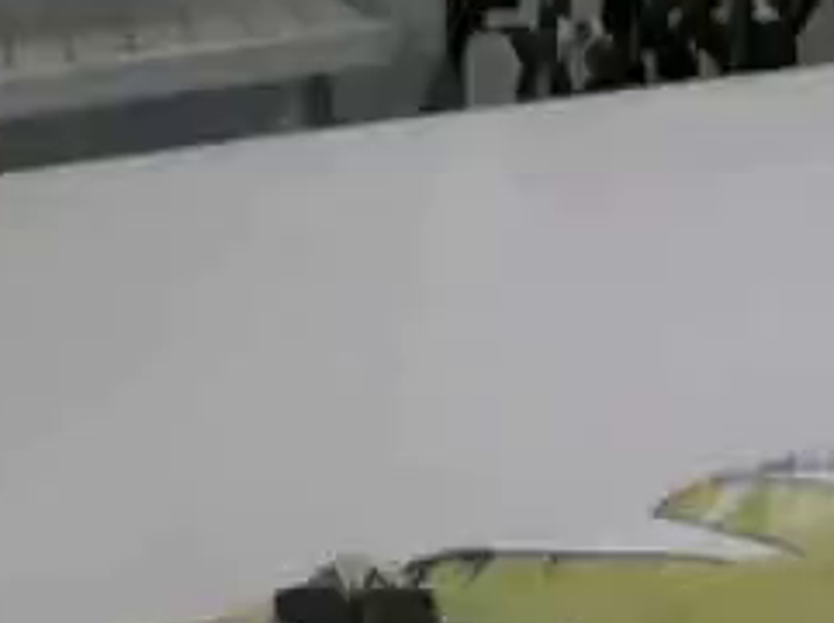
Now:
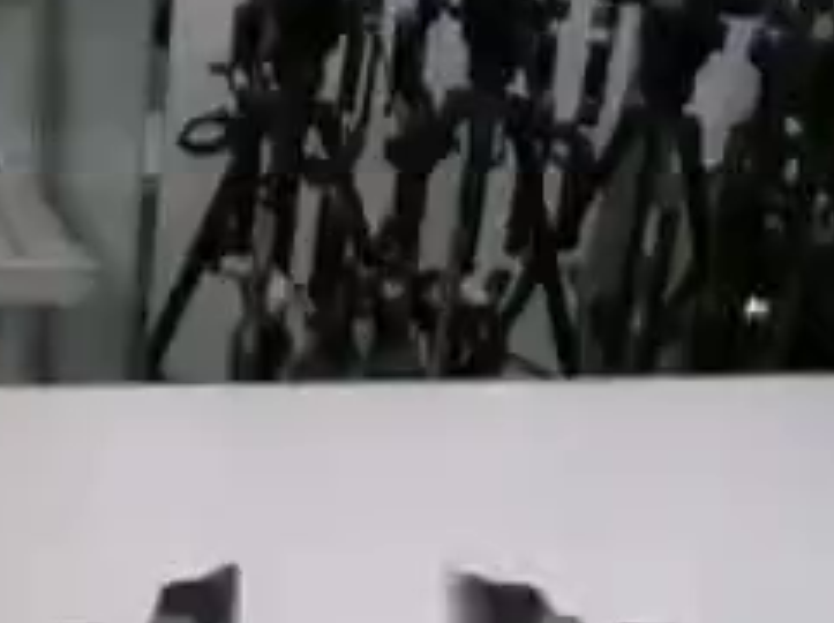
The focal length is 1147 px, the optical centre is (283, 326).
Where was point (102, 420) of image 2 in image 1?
[509, 134]
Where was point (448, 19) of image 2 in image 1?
out of view
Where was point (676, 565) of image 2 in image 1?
out of view
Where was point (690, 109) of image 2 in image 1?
out of view
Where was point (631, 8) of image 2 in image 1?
out of view
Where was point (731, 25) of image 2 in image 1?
out of view
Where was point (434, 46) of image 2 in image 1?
out of view
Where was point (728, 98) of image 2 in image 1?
out of view
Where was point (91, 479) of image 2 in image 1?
[531, 181]
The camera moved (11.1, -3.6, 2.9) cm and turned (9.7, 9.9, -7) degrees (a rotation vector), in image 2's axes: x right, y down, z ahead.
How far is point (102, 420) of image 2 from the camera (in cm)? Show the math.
In image 1: (509, 134)
Lens distortion: small
Corrected for the turn = (509, 134) rotated by (-9.7, -9.9, 7) degrees = (316, 348)
Shift in x = 316 - 102 = 214 px
Pixels from centre = 316 - 283 = 33 px
Depth = (focal length * move right - pixels from centre * move ahead) / shift = (1147 * 11.1 - 33 * 2.9) / 214 = (12731.7 - 95.7) / 214 = 12636 / 214 = 59.0 cm
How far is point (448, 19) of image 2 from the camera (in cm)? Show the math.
In image 1: out of view, so can't triangulate
Depth by eye ~ 140.1 cm
